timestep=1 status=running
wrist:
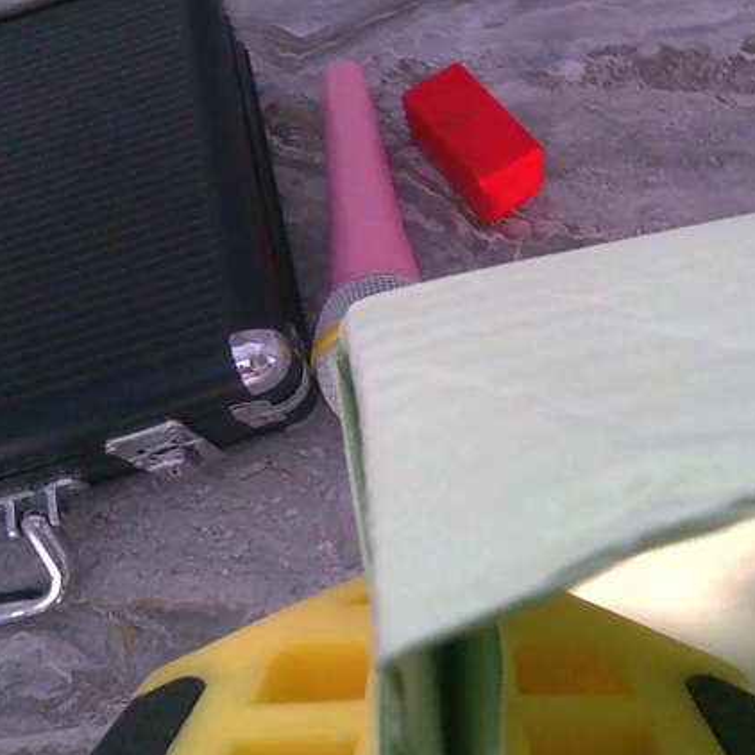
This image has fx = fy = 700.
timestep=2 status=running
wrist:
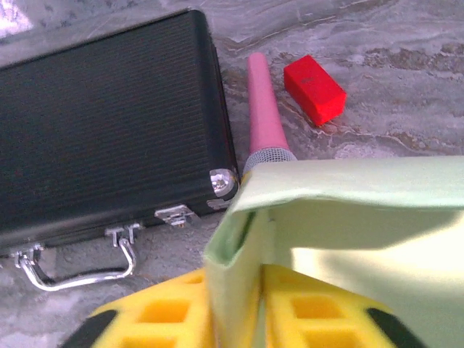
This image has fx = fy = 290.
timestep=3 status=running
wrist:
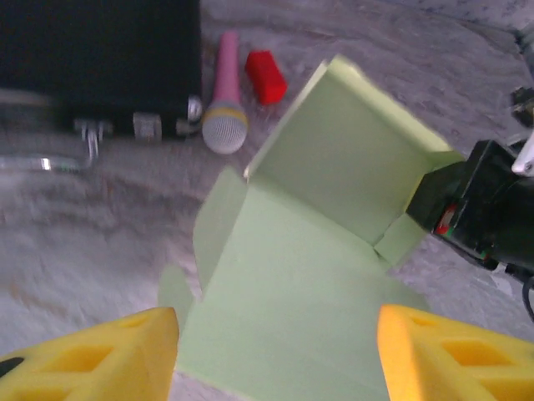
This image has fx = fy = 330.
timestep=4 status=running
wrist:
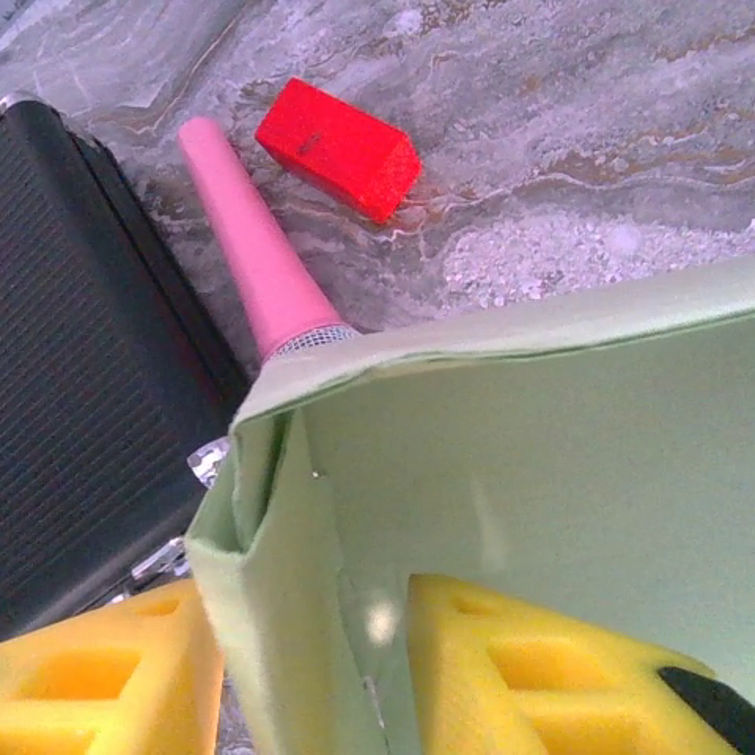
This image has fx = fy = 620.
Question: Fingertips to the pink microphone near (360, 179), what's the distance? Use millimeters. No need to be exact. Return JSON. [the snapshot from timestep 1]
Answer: {"result_mm": 214}

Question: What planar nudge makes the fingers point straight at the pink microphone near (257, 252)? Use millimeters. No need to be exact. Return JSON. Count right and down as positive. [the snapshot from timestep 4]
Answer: {"right_mm": -22, "down_mm": -11}

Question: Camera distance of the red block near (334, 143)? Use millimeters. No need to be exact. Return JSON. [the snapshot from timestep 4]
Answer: {"result_mm": 240}

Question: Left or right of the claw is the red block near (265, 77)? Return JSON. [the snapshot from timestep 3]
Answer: {"result": "left"}

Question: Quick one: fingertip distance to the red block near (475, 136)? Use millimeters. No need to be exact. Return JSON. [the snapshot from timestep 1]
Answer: {"result_mm": 222}

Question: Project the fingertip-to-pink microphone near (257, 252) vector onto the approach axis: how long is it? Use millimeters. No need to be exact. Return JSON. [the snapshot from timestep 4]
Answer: {"result_mm": 176}

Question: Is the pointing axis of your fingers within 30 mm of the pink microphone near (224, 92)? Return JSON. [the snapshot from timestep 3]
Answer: {"result": false}

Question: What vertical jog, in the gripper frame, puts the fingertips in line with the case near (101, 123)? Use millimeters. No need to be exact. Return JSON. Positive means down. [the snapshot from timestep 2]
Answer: {"down_mm": -6}

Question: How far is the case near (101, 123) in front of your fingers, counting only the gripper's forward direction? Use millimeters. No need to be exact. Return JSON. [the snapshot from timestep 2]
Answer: {"result_mm": 170}

